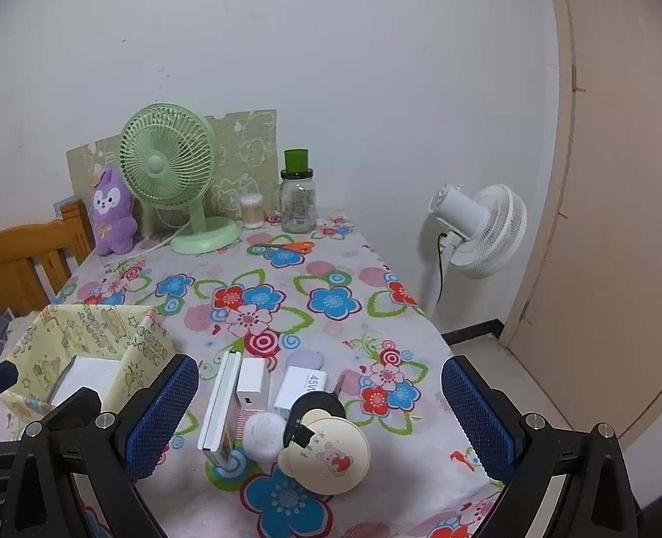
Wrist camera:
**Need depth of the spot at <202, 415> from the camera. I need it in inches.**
10.5 inches

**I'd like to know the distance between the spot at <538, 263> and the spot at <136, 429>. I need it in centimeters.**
136.5 centimeters

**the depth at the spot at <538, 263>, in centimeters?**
103.9 centimeters

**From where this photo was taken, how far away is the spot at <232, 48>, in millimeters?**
524 millimeters

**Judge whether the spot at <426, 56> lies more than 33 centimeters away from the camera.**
yes

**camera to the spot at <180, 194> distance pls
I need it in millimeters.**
494 millimeters

